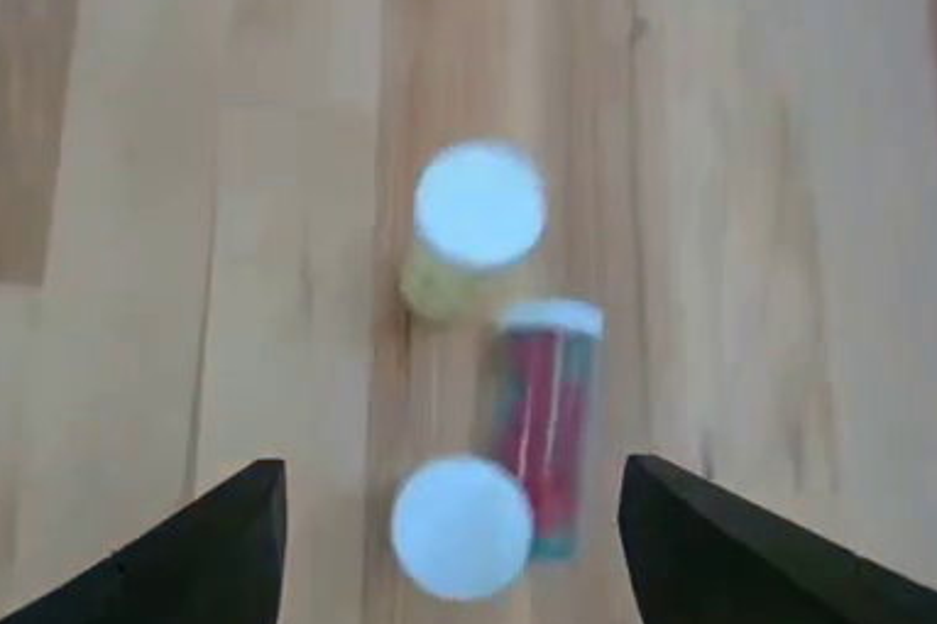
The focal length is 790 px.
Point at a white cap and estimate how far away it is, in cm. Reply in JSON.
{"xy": [463, 510], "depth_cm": 14.6}
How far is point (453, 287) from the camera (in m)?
0.177
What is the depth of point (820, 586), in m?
0.067
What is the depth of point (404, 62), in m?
0.230
